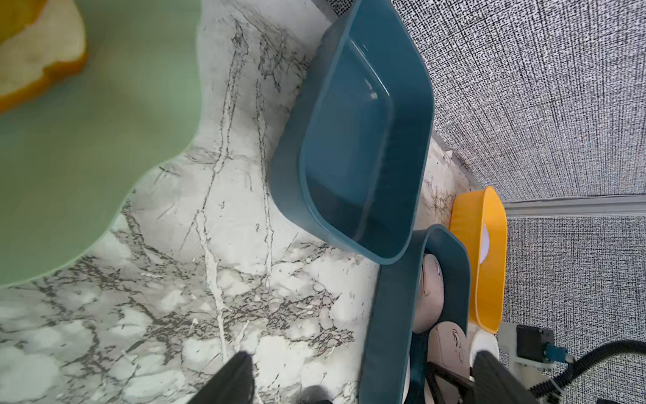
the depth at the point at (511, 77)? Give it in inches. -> Around 15.1 inches.
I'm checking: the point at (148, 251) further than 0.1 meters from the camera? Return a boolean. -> True
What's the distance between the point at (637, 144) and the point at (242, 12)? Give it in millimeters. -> Around 651 millimeters.
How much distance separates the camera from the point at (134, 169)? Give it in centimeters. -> Around 14.1 centimeters.
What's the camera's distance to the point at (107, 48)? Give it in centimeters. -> Around 17.1 centimeters.
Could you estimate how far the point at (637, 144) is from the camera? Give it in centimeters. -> Around 43.7 centimeters.
